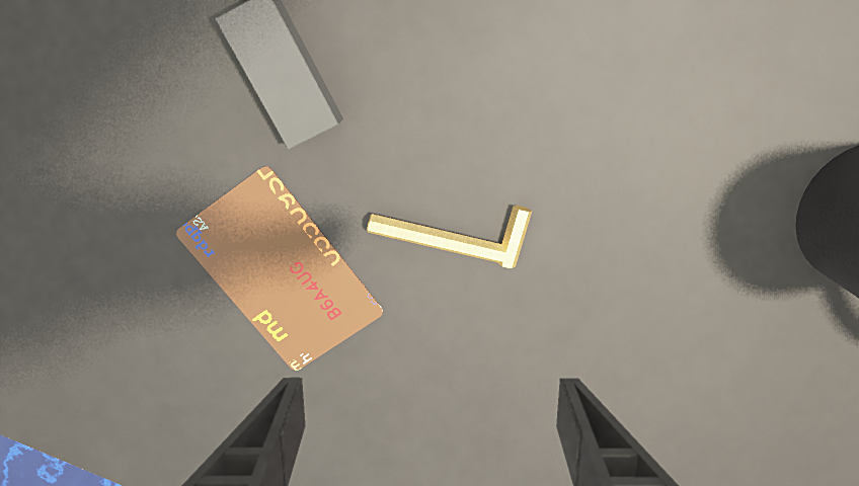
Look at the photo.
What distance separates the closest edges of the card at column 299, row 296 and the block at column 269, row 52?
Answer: 0.6 in
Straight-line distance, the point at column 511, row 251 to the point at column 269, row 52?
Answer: 5.1 in
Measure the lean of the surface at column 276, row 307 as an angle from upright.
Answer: 90°
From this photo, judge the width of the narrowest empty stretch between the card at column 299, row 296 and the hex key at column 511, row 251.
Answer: 0.7 in
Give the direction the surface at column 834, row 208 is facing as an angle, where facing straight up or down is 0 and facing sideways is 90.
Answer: 90°
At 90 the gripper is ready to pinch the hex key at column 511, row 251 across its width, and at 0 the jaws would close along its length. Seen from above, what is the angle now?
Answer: 14°
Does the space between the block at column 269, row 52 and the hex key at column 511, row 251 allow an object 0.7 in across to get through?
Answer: yes
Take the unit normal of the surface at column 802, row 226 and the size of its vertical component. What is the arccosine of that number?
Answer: 90°
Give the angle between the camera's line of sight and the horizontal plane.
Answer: 71°
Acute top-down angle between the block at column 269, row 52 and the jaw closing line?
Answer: 64°
